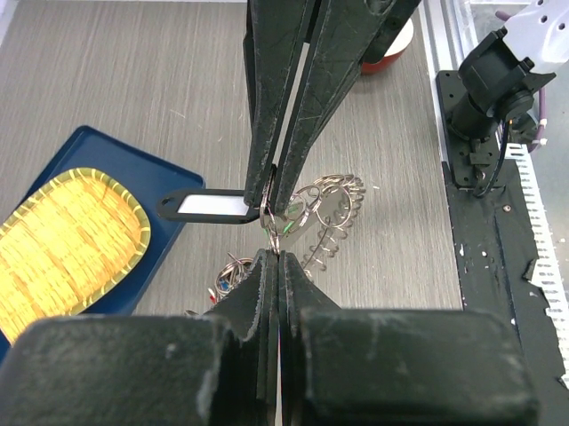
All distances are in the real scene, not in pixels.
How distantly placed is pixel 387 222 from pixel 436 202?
0.07m

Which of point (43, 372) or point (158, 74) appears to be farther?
point (158, 74)

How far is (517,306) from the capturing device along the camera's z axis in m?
0.42

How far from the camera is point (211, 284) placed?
1.431 feet

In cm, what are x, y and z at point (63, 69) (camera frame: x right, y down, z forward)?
(-35.7, -23.4, 55.5)

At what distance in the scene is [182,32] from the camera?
582 mm

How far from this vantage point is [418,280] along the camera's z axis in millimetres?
437

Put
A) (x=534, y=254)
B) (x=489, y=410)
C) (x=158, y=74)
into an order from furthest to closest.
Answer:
1. (x=158, y=74)
2. (x=534, y=254)
3. (x=489, y=410)

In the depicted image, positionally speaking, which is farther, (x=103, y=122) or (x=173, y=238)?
(x=103, y=122)

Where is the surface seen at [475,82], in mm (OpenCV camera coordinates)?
(225, -157, 409)

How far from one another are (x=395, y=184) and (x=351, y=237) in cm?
10.1

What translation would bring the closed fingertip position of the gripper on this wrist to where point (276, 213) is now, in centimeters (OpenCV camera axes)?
(0.0, -1.9, -1.8)

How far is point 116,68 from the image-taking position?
21.88 inches

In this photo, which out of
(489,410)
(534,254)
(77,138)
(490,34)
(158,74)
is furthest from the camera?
(158,74)

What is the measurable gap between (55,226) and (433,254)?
0.49 m

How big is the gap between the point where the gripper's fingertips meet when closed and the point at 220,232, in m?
0.32

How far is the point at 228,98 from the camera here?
1.751ft

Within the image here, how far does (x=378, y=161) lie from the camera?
49.6 cm

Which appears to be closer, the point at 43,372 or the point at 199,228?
the point at 43,372

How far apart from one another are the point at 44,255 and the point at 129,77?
297mm

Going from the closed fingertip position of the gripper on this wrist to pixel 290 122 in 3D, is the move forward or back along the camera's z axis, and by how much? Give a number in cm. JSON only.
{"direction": "back", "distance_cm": 3.5}

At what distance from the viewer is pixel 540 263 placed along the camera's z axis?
1.446 ft

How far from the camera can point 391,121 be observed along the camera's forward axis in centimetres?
51.9

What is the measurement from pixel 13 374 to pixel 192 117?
53.0cm

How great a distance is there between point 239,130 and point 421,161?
26.6 cm

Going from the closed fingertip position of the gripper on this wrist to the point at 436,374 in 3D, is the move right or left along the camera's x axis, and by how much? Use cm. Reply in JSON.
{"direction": "right", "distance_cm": 1.7}

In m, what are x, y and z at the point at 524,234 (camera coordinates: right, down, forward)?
(0.313, 0.026, 0.453)
